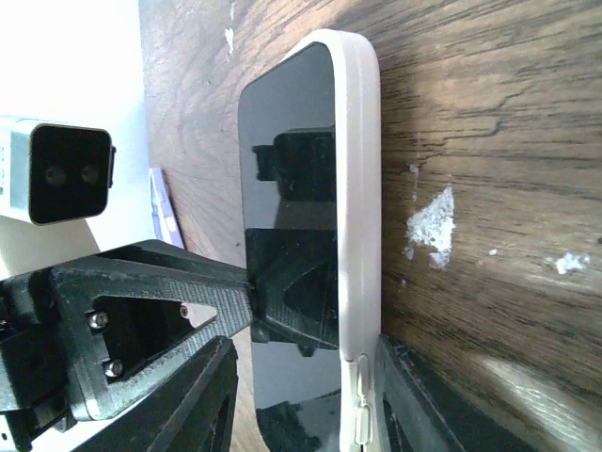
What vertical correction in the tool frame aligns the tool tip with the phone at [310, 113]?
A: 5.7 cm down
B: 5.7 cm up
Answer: B
